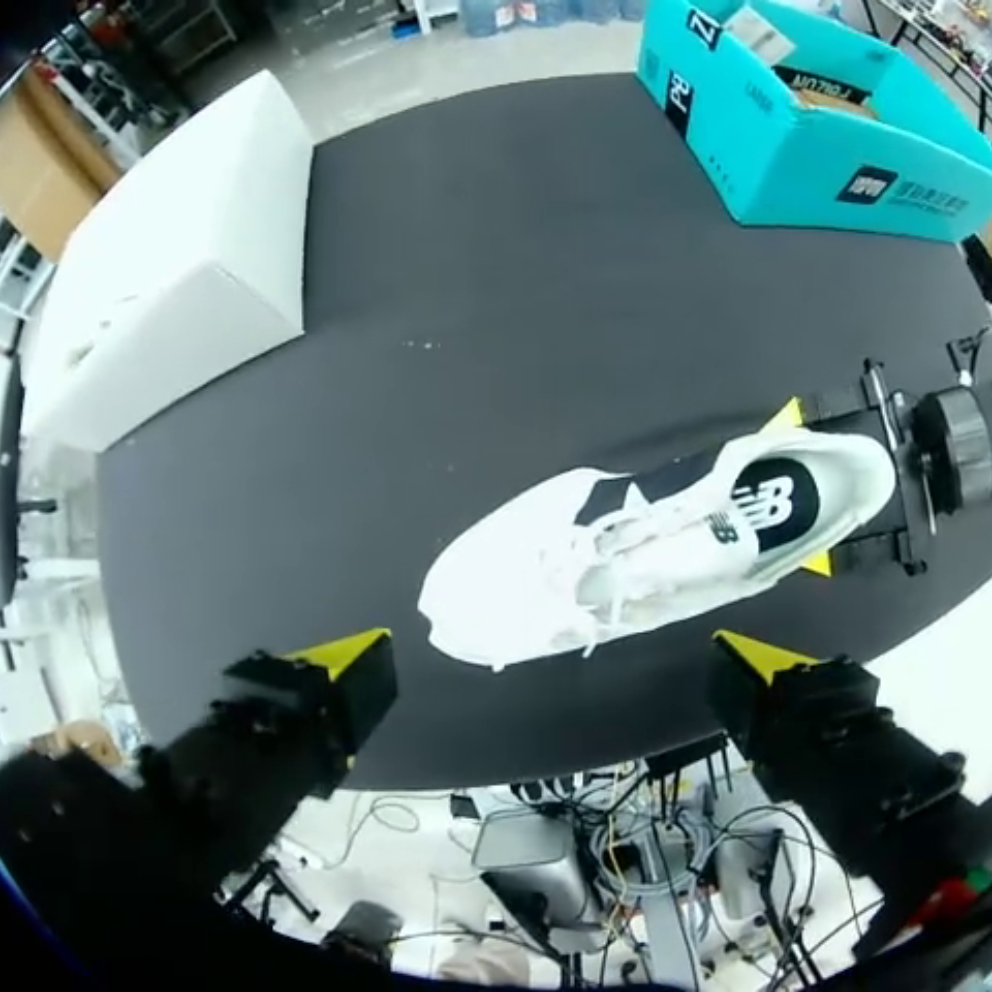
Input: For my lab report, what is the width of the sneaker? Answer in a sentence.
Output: Edge to edge, the sneaker spans 8.7 centimetres.
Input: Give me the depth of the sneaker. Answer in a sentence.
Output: From where the picture was taken, the sneaker is about 22.4 centimetres away.
